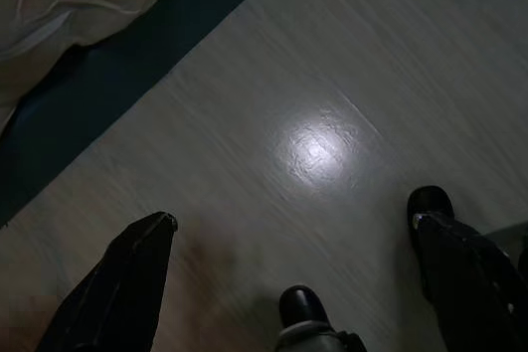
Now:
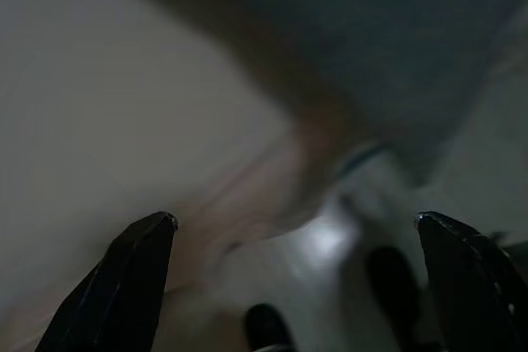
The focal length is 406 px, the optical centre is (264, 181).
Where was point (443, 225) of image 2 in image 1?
on the gripper
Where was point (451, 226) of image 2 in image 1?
on the gripper
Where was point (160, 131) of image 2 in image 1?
out of view
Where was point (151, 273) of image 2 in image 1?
on the gripper
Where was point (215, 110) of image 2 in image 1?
out of view
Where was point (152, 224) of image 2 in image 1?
on the gripper
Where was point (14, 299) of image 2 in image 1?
out of view
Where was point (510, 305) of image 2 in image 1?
on the gripper
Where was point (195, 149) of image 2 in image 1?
out of view
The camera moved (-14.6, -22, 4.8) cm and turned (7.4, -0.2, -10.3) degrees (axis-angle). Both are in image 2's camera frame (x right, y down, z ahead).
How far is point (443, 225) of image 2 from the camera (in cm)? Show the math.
Same point in image 1: it moves with the camera, so can't triangulate
Estimated depth: about 9.9 cm
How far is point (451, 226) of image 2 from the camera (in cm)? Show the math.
Same point in image 1: it moves with the camera, so can't triangulate
Estimated depth: about 9.7 cm
